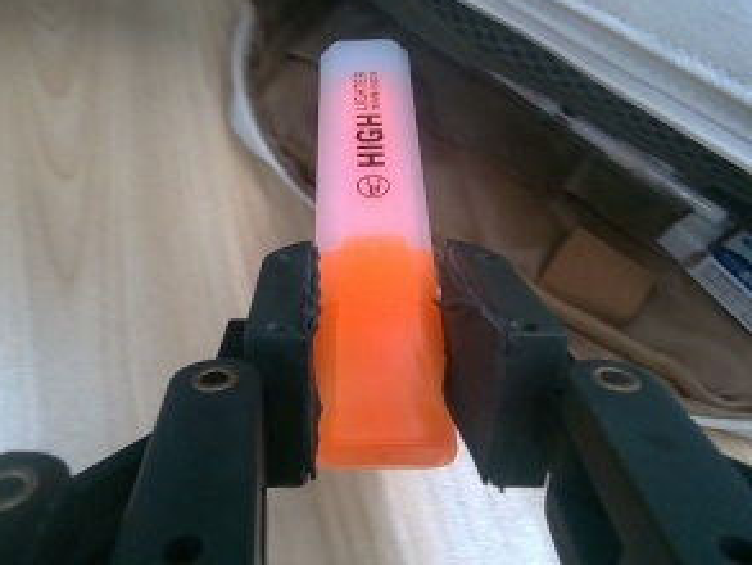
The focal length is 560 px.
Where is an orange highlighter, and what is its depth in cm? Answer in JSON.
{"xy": [386, 422], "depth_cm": 7.9}
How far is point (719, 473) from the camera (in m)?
0.053
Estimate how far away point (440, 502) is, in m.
0.144
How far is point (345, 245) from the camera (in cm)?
9.4
